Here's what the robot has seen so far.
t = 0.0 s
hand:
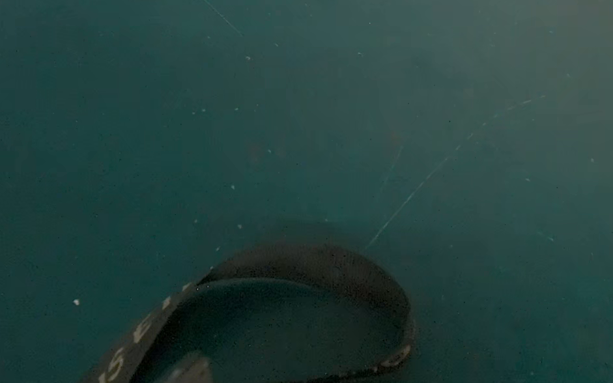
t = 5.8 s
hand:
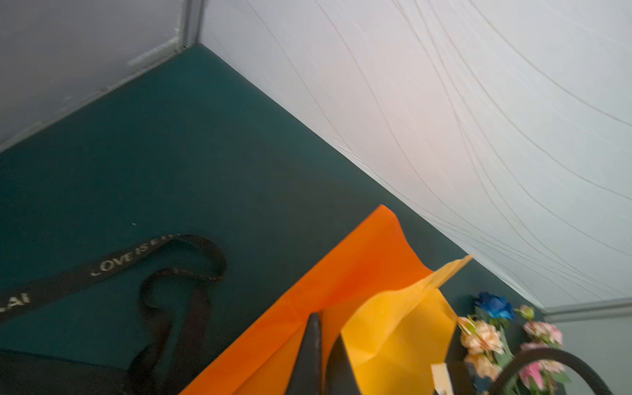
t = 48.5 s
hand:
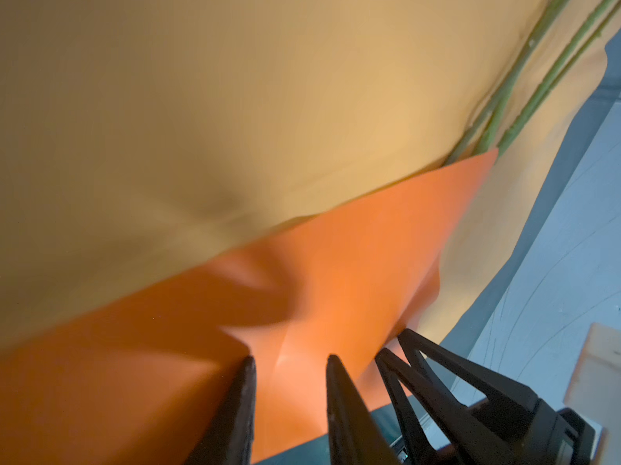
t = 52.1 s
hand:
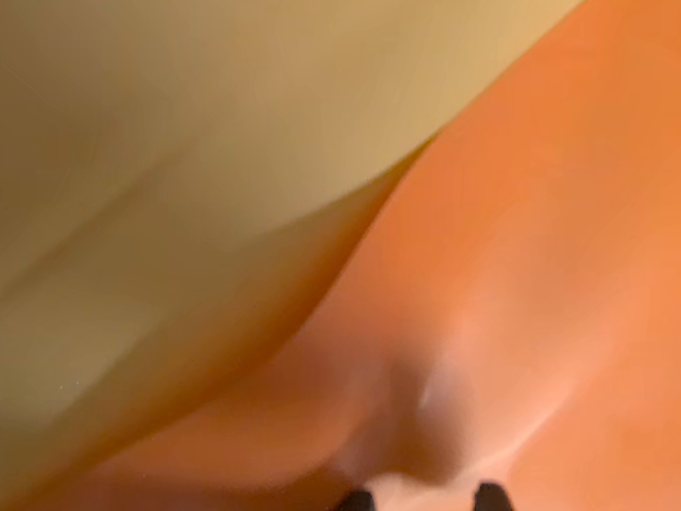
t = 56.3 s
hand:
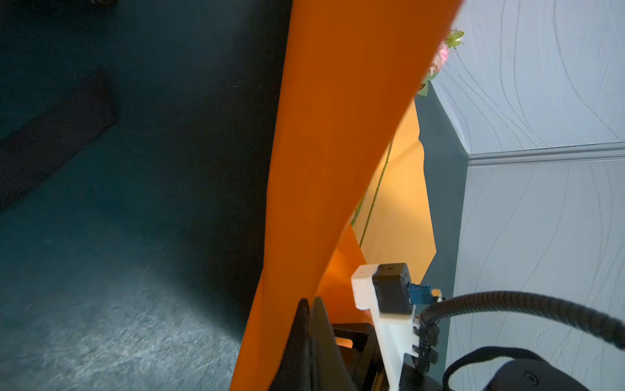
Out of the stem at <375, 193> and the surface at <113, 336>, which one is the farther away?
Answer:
the stem at <375, 193>
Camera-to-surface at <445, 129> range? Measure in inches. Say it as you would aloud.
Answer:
twenty-three inches
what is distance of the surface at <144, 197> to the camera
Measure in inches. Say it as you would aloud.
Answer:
six inches
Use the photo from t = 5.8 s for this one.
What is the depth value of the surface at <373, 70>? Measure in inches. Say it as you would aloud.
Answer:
seventeen inches
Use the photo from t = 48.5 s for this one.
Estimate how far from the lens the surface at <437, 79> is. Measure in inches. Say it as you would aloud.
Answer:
four inches
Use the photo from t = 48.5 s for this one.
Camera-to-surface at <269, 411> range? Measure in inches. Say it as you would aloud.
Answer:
five inches
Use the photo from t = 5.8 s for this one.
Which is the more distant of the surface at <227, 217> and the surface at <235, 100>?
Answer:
the surface at <235, 100>
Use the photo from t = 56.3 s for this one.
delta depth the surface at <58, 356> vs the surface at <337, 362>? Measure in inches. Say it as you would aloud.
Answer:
three inches
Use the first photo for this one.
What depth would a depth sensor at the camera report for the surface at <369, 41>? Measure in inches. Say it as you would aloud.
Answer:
nine inches
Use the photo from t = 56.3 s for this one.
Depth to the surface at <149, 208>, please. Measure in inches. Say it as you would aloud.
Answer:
six inches
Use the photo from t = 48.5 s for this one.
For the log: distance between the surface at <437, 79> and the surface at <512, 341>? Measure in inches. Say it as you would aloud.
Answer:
twenty-eight inches
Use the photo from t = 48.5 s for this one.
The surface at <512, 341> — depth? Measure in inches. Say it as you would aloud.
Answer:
twenty-five inches
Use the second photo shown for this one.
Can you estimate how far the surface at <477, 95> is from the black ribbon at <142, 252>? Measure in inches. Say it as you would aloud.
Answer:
twenty-one inches
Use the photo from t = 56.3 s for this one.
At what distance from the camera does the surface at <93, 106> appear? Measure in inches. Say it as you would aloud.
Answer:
six inches
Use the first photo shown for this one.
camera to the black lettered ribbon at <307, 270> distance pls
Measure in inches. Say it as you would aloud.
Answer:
seven inches
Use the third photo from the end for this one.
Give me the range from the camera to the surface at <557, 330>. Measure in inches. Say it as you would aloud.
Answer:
twenty-three inches
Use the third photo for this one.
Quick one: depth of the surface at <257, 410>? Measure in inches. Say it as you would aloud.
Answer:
four inches
